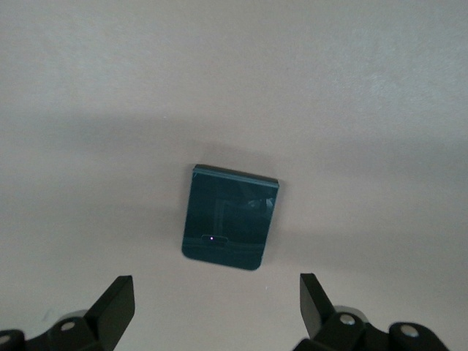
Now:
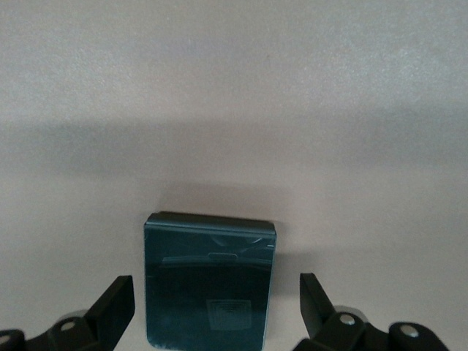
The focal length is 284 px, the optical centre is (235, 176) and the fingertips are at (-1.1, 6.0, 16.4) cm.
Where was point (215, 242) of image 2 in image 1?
[238, 188]
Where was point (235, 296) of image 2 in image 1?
[246, 228]
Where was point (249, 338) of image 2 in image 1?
[251, 259]
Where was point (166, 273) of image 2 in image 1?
[202, 205]
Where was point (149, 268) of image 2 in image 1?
[191, 201]
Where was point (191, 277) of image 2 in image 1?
[218, 210]
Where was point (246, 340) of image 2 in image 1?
[249, 260]
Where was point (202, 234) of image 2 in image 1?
[231, 179]
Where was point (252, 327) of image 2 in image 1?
[254, 251]
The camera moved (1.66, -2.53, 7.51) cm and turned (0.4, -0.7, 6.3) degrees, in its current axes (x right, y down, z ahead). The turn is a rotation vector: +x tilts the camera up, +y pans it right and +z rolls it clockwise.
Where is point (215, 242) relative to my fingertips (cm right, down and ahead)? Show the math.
In image 1: (238, 188)
Lens distortion: small
Corrected for the turn = (238, 188) rotated by (-0.4, 0.7, -6.3) degrees = (243, 189)
Disparity in y = 189 - 242 = -53 px
Pixels from centre = 189 - 176 = 13 px
Depth = (focal length · move down - pixels from centre · move ahead) / disparity = (284 · (-2.53) - 13 · 7.51) / (-53) = (-718.52 - 97.63) / (-53) = -816.15 / (-53) = 15.4 cm
Right of the camera = (x - centre x) · depth / focal length = (215 - 235) · 15.4 / 284 = -1.1 cm
Down from the camera = (y - centre y) · depth / focal length = (242 - 176) · 15.4 / 284 = 3.6 cm
Offset = (right, down, depth) - fingertips = (-1.1, 3.6, 15.4) - (-1.1, 6.0, 16.4) = (0.0, -2.4, -1.0) cm
Is that point where the fingertips would close? no
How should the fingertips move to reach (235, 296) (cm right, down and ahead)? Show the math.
In image 1: (246, 228)
Lens distortion: small
Corrected for the turn = (246, 228) rotated by (-0.4, 0.7, -6.3) degrees = (255, 228)
Disparity in y = 228 - 296 = -68 px
Pixels from centre = 228 - 176 = 52 px
Depth = (focal length · move down - pixels from centre · move ahead) / disparity = (284 · (-2.53) - 52 · 7.51) / (-68) = (-718.52 - 390.52) / (-68) = -1109.04 / (-68) = 16.3 cm
Right of the camera = (x - centre x) · depth / focal length = (235 - 235) · 16.3 / 284 = 0.0 cm
Down from the camera = (y - centre y) · depth / focal length = (296 - 176) · 16.3 / 284 = 6.9 cm
Offset = (right, down, depth) - fingertips = (0.0, 6.9, 16.3) - (-1.1, 6.0, 16.4) = (1.1, 0.9, -0.1) cm
Is that point where the fingertips would close? yes
